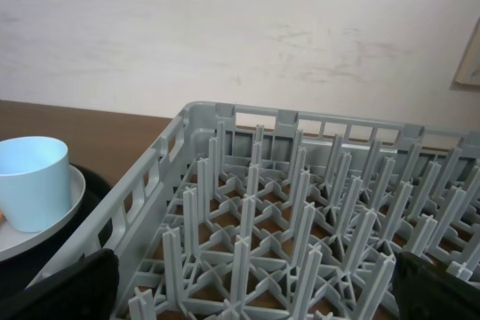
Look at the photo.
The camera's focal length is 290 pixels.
Compared with the fingertips, the pale round plate @ <6, 243> sits off to the side by 26 cm to the left.
To be in line with the light blue cup @ <20, 165>, the fingertips should slide 25 cm to the left.
